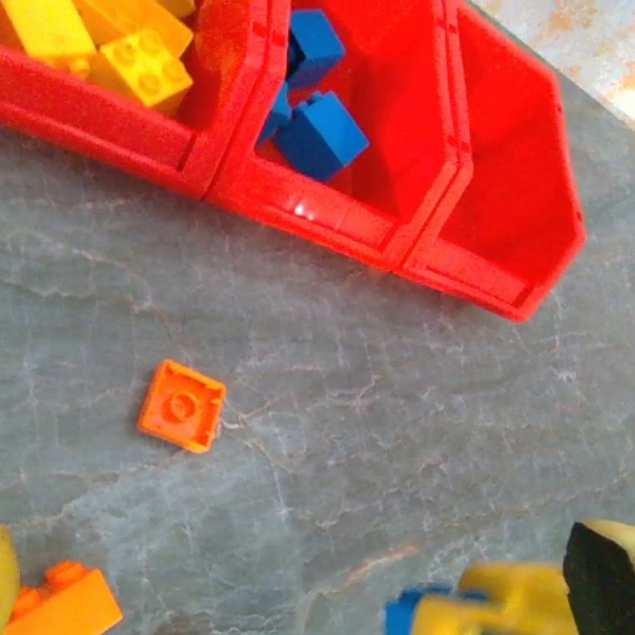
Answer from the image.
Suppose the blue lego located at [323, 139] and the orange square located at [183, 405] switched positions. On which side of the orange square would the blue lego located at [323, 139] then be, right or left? Left.
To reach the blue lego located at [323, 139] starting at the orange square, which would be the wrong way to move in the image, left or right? Left.
